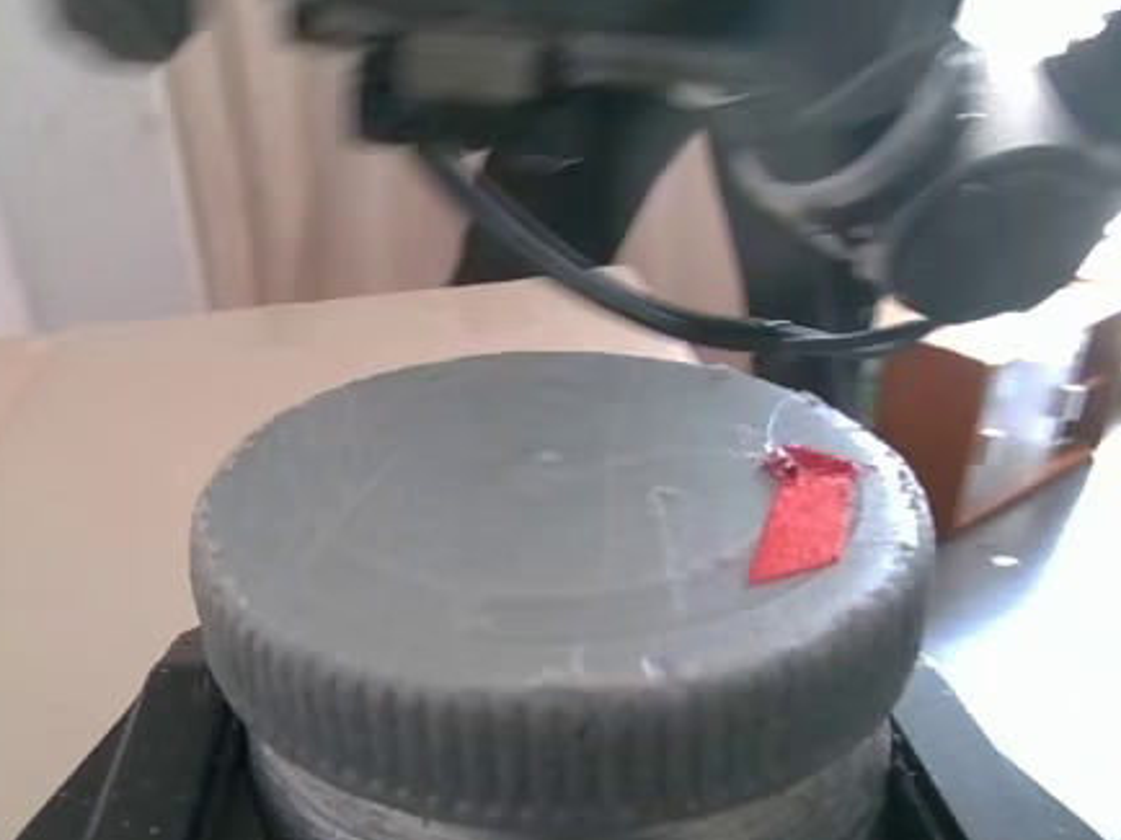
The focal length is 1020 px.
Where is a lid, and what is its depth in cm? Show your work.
Pixel: (479, 600)
Edges: (195, 589), (923, 589)
Apparent size = 923 - 195 = 728 px
True size ≈ 4.4 cm
Distance = focal length · true size / apparent size = 1020 · 4.4 / 728 = 6.2 cm
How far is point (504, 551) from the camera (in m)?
0.06
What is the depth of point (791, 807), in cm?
6.0
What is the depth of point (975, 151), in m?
0.27
